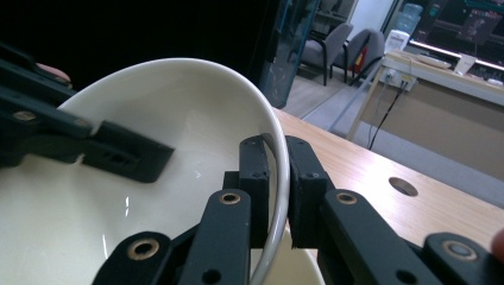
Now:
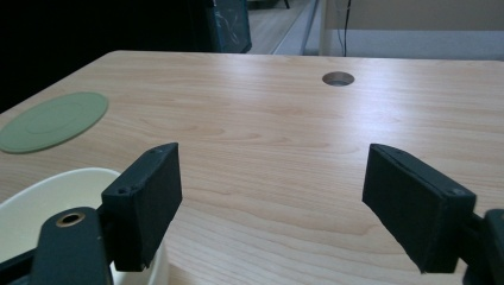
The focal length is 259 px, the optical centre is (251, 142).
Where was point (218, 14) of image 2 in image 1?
[270, 69]
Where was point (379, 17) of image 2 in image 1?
[411, 130]
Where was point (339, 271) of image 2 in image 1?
out of view
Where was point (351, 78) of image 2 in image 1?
[414, 191]
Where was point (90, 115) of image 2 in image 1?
hidden
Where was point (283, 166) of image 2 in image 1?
hidden
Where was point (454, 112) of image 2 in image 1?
out of view
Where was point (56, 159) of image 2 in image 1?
hidden
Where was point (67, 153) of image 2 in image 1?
hidden
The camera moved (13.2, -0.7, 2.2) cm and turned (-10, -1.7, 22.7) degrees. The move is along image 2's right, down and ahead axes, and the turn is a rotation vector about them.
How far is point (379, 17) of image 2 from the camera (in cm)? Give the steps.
Match in image 1: (411, 130)
Lens distortion: small
Without the rotation = (411, 130) rotated by (10, 1.7, -22.7) degrees = (402, 17)
Disparity in x = 402 - 379 = 23 px
Pixels from centre = 402 - 251 = 151 px
Depth = (focal length * move right - pixels from centre * move ahead) / disparity = (259 * 13.2 - 151 * 2.2) / 23 = (3418.8 - 332.2) / 23 = 3086.6 / 23 = 134.2 cm
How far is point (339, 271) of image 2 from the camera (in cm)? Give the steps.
Match in image 1: out of view, so can't triangulate
Estimated depth ≈ 19.8 cm
